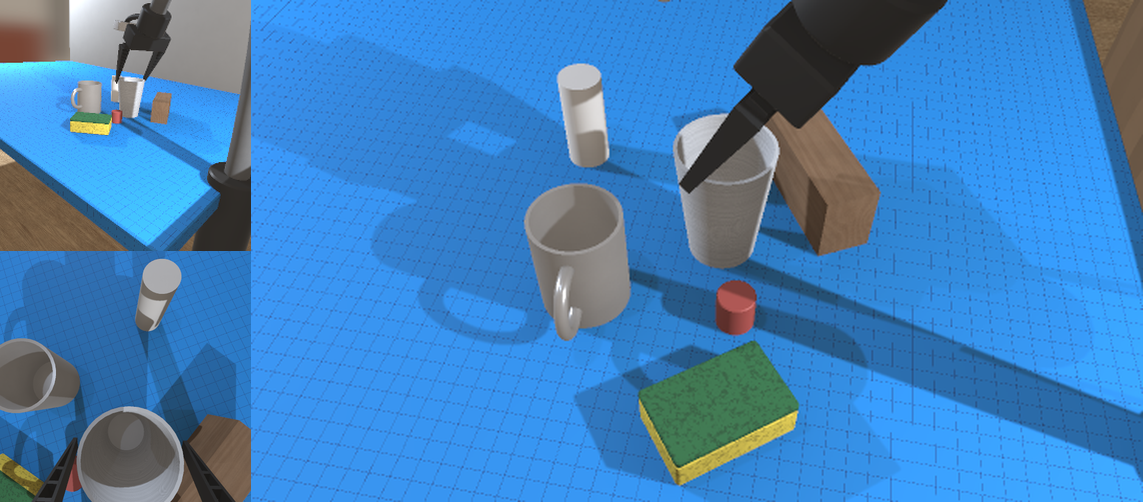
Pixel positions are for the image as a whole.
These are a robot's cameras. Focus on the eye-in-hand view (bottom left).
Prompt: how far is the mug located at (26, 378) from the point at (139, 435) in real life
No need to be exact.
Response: Straight line: 17 centimetres.

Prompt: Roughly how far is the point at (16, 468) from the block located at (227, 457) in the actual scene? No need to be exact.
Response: About 25 centimetres.

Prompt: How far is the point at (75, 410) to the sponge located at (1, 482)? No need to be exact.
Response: Looks like 12 centimetres.

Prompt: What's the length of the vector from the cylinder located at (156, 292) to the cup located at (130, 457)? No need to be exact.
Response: Best guess: 18 centimetres.

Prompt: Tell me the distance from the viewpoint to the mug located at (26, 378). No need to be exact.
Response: Estimated at 21 centimetres.

